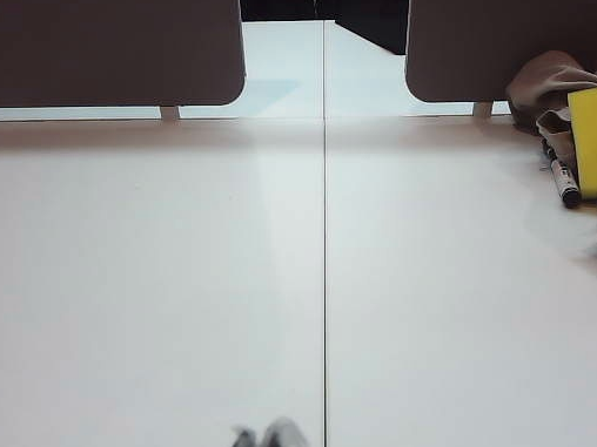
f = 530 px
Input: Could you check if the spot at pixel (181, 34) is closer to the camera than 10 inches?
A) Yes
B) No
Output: B
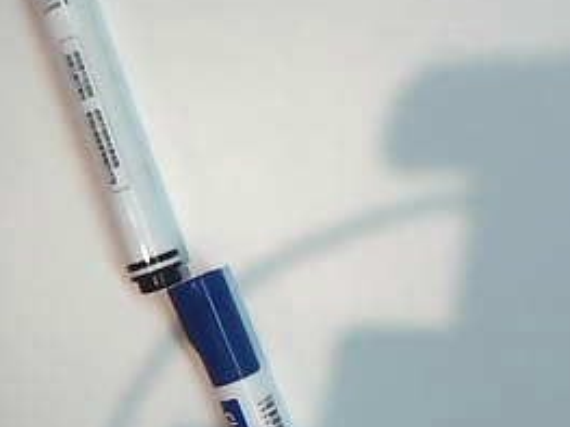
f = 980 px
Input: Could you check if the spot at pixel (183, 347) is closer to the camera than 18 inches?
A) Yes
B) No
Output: A
